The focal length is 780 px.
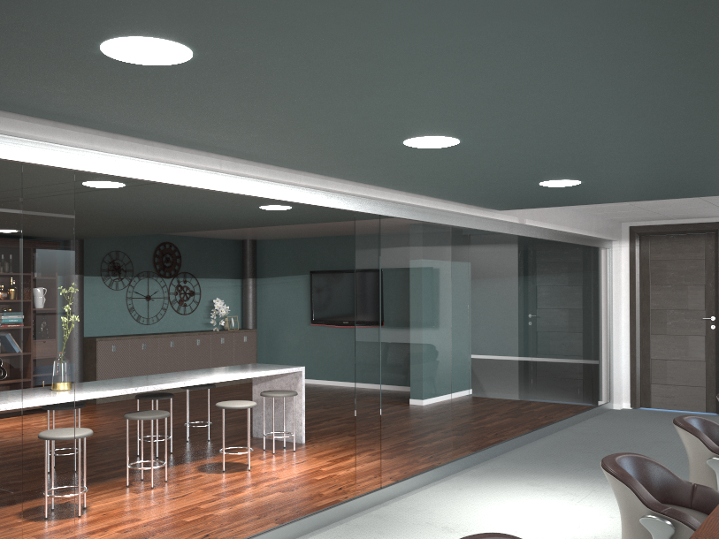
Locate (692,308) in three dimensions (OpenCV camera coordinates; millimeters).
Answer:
(3760, 446, 8858)

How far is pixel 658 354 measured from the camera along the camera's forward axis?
905 centimetres

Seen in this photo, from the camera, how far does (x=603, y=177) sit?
4545mm

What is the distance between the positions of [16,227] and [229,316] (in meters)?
8.91

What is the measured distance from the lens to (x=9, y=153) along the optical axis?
2.99 meters

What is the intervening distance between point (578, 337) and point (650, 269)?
1564 mm

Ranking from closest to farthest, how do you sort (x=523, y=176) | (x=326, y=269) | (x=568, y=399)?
(x=523, y=176) < (x=568, y=399) < (x=326, y=269)

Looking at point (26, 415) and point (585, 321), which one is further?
point (585, 321)

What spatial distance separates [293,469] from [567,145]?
3.57 meters

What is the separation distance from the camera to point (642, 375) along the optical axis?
30.0ft

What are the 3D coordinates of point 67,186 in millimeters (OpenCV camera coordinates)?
(-1197, -339, 3227)

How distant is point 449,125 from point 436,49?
3.27ft

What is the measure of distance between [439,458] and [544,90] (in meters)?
3.71

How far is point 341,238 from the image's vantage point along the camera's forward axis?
1160 centimetres

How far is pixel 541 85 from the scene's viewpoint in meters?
2.54

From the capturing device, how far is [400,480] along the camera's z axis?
5.28 metres

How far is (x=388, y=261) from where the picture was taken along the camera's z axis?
522 centimetres

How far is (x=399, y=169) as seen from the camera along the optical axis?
423 centimetres

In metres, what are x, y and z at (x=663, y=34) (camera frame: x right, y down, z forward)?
(0.79, -0.61, 2.04)

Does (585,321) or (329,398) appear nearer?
(585,321)

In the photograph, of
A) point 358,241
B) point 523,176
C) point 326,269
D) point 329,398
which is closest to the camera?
point 523,176

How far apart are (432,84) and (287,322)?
9821mm

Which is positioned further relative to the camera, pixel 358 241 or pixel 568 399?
pixel 568 399
